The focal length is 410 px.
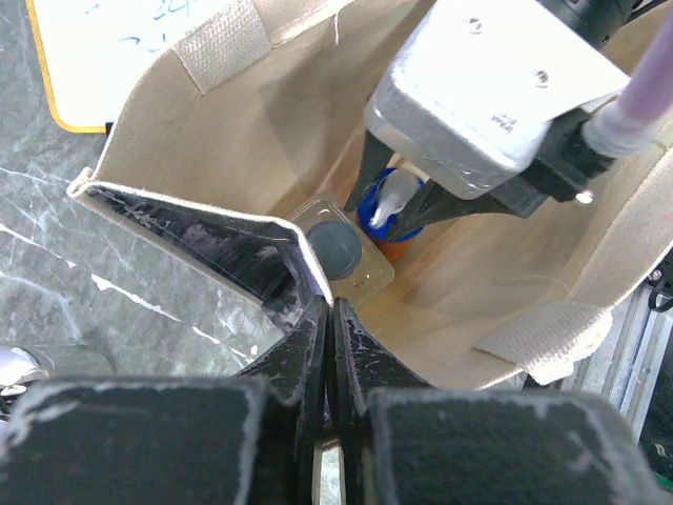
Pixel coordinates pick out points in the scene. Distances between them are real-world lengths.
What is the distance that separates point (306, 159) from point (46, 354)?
236mm

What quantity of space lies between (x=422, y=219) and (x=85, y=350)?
1.019 ft

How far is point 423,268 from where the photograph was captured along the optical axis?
14.84 inches

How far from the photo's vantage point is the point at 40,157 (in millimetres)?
425

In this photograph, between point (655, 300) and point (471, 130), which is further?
point (655, 300)

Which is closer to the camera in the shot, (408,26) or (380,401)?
(380,401)

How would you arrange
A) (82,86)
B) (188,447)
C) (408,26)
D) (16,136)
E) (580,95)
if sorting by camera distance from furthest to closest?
(16,136)
(82,86)
(408,26)
(580,95)
(188,447)

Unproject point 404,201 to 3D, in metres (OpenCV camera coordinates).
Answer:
(0.045, -0.035, 0.266)

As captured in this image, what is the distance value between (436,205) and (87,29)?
14.62 inches

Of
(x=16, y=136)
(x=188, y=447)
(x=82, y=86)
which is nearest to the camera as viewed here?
(x=188, y=447)

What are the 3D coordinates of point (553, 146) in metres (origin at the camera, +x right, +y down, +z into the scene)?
(0.082, -0.040, 0.153)

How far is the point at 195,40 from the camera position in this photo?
15.3 centimetres

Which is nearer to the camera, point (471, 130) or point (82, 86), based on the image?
point (471, 130)

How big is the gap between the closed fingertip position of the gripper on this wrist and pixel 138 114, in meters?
0.10

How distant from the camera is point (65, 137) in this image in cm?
43.2

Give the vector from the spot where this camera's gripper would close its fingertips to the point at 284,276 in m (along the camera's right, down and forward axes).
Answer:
(-0.048, 0.001, 0.233)

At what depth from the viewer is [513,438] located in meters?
0.03

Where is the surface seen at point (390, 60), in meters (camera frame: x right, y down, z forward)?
(0.035, -0.123, 0.260)

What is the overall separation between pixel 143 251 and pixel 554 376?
0.38 meters

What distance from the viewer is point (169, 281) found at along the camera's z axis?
406 mm

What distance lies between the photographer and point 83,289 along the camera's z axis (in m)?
0.40

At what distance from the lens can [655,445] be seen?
0.40 metres

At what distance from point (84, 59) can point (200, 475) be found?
18.36 inches

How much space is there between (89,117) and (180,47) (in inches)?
12.46

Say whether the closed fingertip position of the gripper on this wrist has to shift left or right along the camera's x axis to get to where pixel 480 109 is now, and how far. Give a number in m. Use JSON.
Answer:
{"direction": "right", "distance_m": 0.049}

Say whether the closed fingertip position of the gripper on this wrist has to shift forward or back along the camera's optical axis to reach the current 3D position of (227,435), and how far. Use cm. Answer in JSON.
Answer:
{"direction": "back", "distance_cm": 11.4}

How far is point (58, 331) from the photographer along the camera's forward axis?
1.267 feet
